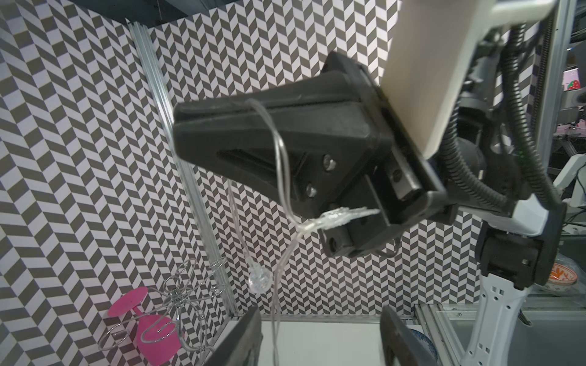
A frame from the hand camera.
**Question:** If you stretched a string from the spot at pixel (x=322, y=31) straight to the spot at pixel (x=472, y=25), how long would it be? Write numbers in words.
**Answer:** Fifty-seven centimetres

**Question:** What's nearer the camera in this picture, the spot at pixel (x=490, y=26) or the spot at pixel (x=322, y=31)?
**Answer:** The spot at pixel (x=490, y=26)

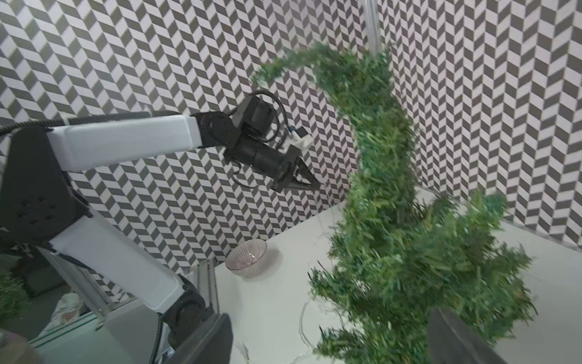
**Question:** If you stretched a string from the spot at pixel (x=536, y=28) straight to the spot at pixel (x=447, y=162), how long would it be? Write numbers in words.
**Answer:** Thirty-four centimetres

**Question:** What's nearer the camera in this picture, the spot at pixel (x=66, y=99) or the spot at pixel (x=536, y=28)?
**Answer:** The spot at pixel (x=536, y=28)

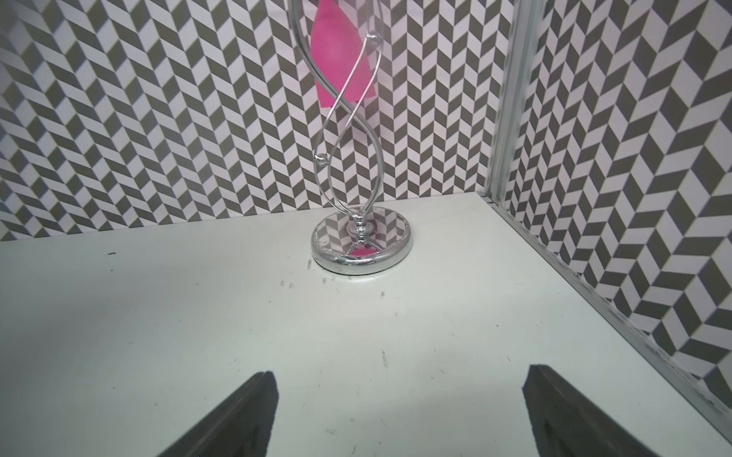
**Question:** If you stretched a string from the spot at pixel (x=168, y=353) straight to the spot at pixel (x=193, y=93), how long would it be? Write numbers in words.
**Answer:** Thirty-four centimetres

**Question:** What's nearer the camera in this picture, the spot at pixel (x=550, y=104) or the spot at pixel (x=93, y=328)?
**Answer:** The spot at pixel (x=93, y=328)

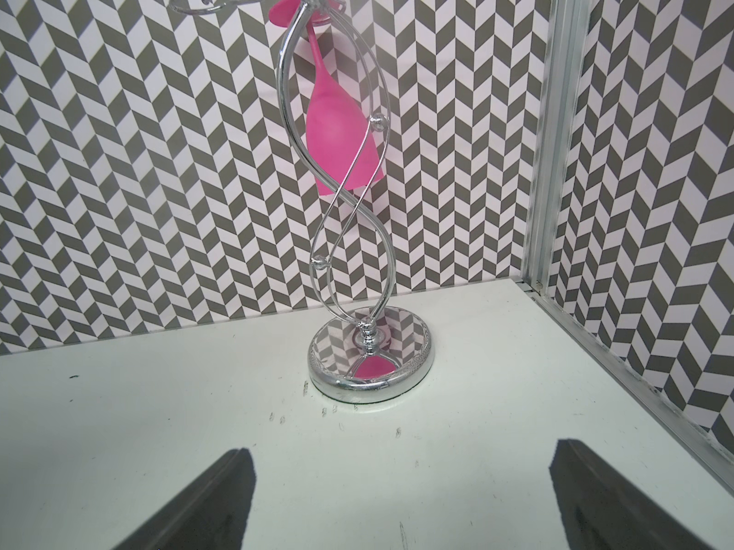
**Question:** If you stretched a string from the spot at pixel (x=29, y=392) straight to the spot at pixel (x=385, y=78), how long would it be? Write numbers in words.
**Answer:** Fifty-four centimetres

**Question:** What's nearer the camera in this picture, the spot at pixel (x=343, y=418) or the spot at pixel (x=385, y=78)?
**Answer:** The spot at pixel (x=343, y=418)

